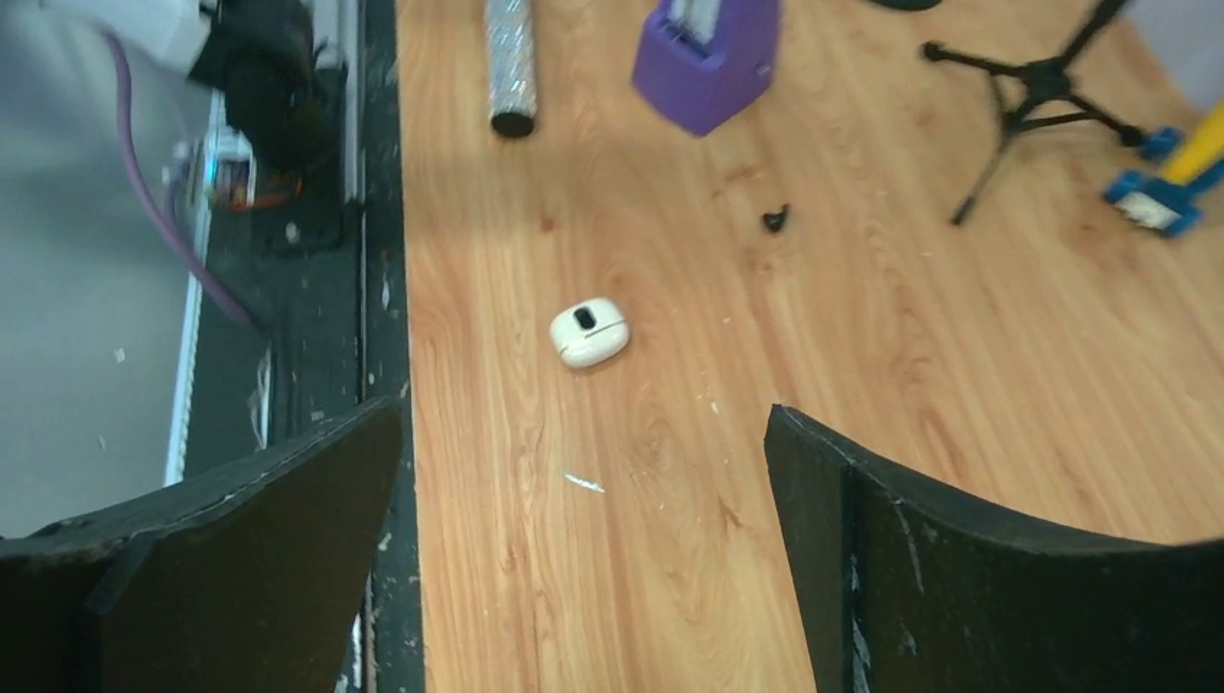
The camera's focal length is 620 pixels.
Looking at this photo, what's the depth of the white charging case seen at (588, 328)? Approximately 43.8 centimetres.
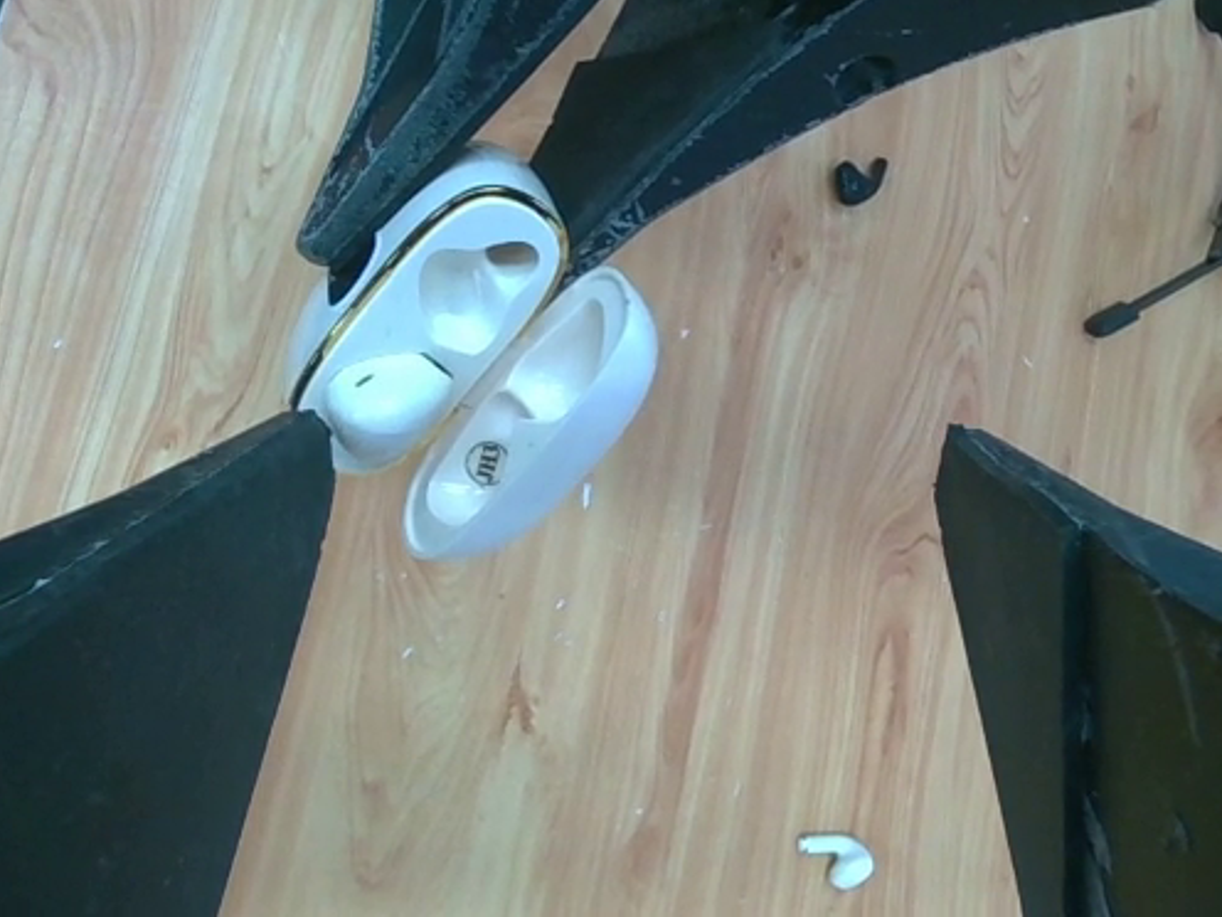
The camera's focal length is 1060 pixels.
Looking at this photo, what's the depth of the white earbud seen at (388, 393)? Approximately 15.1 centimetres.
